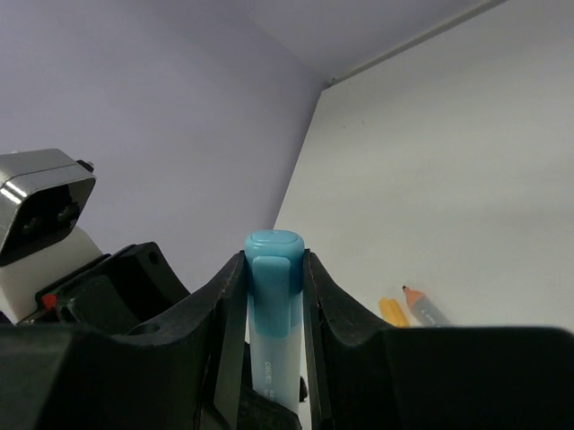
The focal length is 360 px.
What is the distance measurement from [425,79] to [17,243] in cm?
54.7

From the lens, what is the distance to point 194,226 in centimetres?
66.4

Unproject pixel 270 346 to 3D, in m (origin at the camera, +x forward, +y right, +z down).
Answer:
(0.158, -0.008, 0.058)

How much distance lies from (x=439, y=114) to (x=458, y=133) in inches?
2.11

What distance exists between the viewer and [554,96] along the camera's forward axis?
1.191 feet

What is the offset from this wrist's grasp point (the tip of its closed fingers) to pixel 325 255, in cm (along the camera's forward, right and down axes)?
(41.4, 6.3, 4.1)

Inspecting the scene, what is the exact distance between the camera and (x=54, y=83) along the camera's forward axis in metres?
0.547

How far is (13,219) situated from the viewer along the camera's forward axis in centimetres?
14.8

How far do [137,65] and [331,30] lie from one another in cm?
37.8

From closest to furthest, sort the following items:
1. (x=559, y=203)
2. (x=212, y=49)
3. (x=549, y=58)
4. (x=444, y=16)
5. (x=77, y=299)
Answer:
(x=77, y=299) < (x=559, y=203) < (x=549, y=58) < (x=444, y=16) < (x=212, y=49)

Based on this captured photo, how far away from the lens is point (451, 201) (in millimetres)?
415

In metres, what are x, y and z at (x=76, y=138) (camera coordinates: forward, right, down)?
(0.562, -0.340, -0.127)

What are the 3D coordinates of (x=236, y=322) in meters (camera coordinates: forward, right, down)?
(0.107, -0.016, 0.032)

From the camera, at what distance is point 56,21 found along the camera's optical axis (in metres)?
0.548

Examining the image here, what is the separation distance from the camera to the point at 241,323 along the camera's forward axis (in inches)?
4.67

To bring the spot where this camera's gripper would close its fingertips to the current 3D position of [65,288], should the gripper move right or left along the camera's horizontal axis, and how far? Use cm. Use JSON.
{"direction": "left", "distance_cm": 10.6}

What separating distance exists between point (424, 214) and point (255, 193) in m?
0.380

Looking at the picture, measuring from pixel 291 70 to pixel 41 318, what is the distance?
0.727m

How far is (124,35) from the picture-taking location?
60.0cm

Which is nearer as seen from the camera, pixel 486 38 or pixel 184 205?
pixel 486 38

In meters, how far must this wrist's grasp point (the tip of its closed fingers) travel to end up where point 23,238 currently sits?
0.118

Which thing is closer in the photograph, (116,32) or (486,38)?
(486,38)

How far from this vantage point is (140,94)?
0.613 m

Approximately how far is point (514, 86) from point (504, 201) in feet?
0.484

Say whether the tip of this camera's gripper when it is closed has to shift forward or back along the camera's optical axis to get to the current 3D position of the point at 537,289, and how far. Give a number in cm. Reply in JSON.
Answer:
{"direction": "forward", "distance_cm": 15.8}

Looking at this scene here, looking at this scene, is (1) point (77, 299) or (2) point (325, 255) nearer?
(1) point (77, 299)

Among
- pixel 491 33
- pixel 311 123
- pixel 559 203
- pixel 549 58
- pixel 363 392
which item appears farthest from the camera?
pixel 311 123
